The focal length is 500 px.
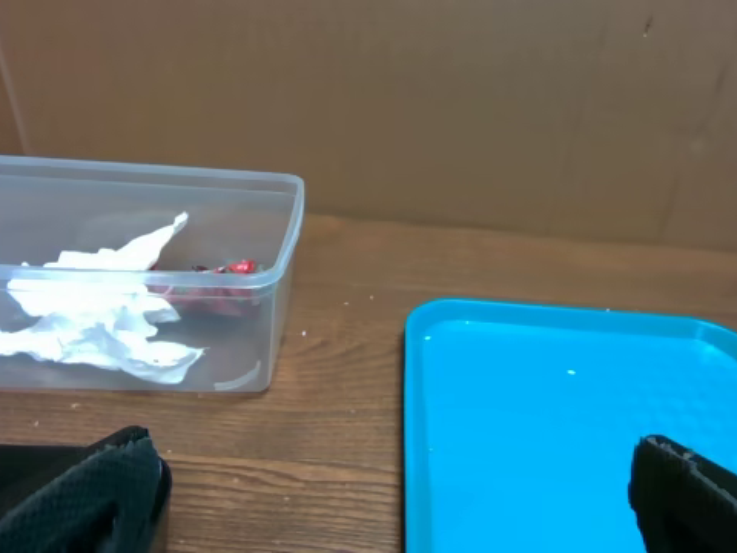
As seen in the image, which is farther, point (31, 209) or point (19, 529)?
point (31, 209)

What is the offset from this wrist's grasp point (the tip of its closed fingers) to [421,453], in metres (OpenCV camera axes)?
(0.027, 0.073, 0.203)

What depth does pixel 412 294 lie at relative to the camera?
47.0cm

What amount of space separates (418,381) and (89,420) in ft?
0.695

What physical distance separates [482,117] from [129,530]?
1.748 feet

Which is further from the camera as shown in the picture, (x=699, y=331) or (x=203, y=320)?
(x=699, y=331)

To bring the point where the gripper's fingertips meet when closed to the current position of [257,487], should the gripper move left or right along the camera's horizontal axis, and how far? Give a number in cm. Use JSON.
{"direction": "left", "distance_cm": 6.7}

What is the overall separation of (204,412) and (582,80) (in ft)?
1.599

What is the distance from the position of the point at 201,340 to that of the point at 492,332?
234 millimetres

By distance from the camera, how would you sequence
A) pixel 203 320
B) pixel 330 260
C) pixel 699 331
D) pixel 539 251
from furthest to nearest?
1. pixel 539 251
2. pixel 330 260
3. pixel 699 331
4. pixel 203 320

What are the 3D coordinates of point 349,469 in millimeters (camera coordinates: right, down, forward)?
(-11, 114, 295)

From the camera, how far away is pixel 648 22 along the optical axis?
48.9 cm

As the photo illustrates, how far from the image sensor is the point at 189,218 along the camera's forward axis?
441 millimetres

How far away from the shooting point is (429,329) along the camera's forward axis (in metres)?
0.416

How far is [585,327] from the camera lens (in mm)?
428

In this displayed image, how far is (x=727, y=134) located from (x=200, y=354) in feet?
1.960

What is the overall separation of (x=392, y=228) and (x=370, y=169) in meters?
0.073

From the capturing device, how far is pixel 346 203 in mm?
601

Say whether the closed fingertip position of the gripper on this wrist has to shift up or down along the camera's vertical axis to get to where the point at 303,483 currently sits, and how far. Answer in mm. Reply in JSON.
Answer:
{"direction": "down", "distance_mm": 84}

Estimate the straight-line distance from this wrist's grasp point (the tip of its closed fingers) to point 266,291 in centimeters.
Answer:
20.6

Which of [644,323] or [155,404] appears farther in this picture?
[644,323]

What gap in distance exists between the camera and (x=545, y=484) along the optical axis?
28.8cm

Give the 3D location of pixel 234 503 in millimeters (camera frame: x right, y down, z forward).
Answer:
(-72, 122, 273)

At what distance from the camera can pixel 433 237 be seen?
58.3cm

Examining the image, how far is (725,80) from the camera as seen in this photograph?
0.513 metres

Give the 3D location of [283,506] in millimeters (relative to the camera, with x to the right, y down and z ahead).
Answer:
(-46, 124, 272)

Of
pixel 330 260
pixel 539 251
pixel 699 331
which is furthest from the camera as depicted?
pixel 539 251
